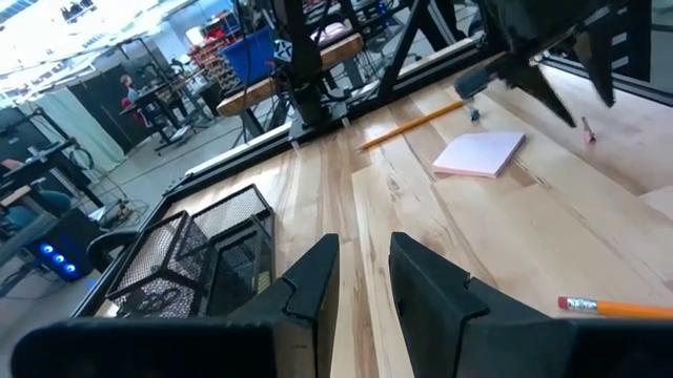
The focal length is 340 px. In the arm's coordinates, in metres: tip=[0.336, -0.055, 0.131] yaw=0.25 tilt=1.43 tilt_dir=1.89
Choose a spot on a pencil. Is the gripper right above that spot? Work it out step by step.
Pencil: pixel (611, 309)
Where the gripper would land: below the image
Gap right in the image ≈ 0.100 m
Gap up in the image ≈ 0.056 m
Image right, in the arm's axes = (cos(yaw), sin(yaw)) = (cos(0.25), sin(0.25)) = (0.969, 0.247)
Image up, in the arm's axes = (-sin(yaw), cos(yaw)) = (-0.247, 0.969)
Move = gap right × image right + gap up × image up = 0.100 × (0.969, 0.247) + 0.056 × (-0.247, 0.969) = (0.083, 0.079) m
New position = tip + move = (0.336, -0.055) + (0.083, 0.079) = (0.419, 0.024) m
Length of the move = √(0.083² + 0.079²) = 0.115 m
Lined up (within 0.02 m)? 0.115 ≥ 0.02, so no
